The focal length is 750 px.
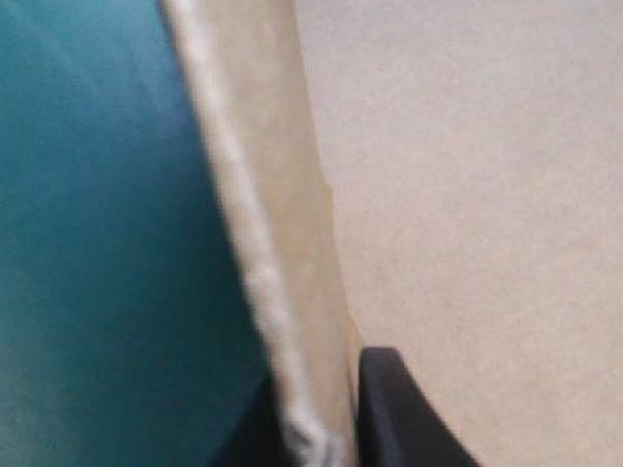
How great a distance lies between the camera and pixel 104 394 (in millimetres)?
186

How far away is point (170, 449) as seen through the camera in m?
0.188

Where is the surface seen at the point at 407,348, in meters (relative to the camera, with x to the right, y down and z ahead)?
(0.023, 0.028, 0.184)

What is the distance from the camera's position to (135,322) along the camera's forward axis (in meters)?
0.184

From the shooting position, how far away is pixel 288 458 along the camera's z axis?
0.085 metres

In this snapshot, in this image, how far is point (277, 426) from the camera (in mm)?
92

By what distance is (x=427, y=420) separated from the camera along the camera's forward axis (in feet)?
0.306

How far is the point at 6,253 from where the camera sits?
181mm

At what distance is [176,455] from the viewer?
0.619 feet

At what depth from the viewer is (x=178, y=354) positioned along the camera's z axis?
0.186 metres
